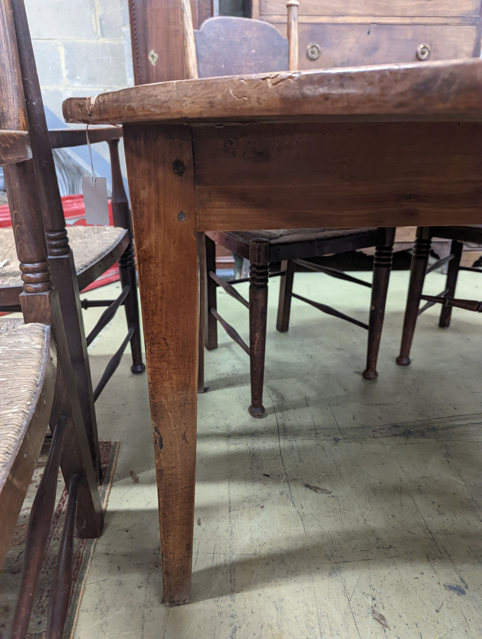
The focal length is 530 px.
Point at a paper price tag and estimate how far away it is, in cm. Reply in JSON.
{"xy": [95, 201], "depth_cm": 80.8}
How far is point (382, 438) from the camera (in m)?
0.937
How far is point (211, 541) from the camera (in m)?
0.736
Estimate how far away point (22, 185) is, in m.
0.544
